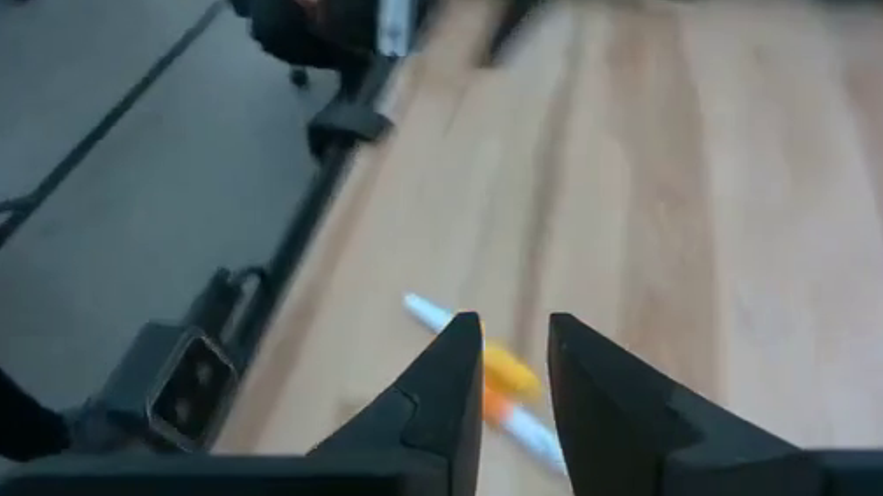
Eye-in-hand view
How far in front of the tool tip does the yellow marker @ column 510, row 374 sit along the tool axis, ignoring sideways offset? Round it. Tell me briefly. Looks like 13cm.
How far is the yellow marker @ column 510, row 374 displaced vertically from the end effector's aim, in the end effector frame? Round it. Tell me briefly. Just 10cm down.
